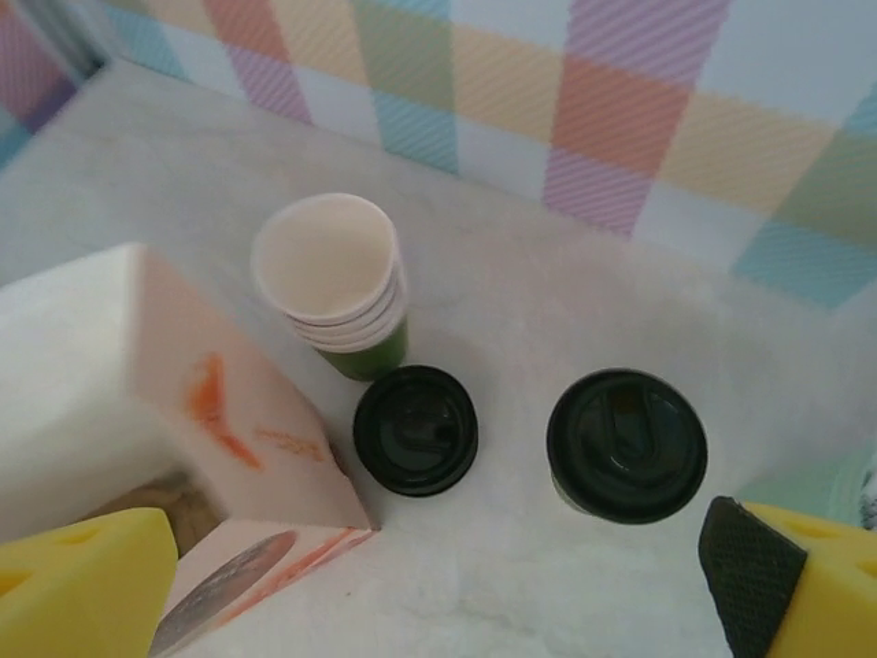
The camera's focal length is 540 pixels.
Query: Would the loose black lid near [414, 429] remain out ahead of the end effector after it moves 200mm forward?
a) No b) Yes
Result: b
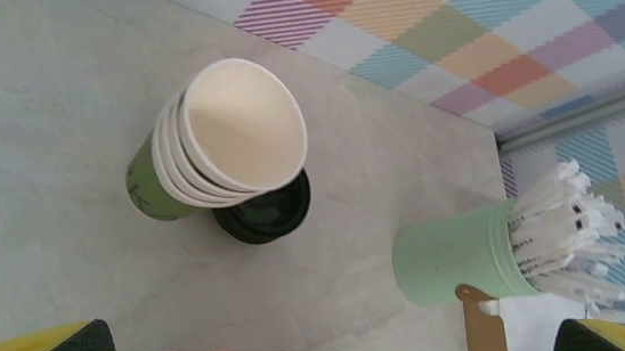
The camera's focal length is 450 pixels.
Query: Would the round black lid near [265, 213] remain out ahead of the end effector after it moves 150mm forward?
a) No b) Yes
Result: b
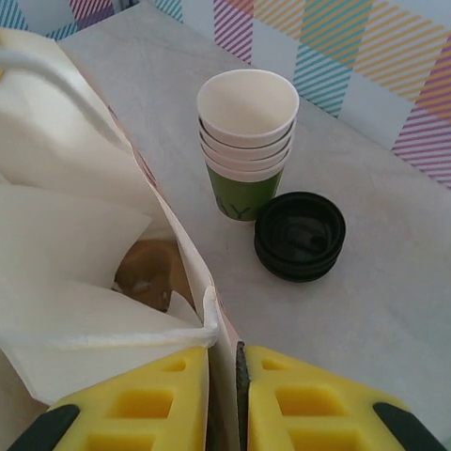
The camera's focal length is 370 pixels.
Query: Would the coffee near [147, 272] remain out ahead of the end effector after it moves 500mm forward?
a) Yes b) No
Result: b
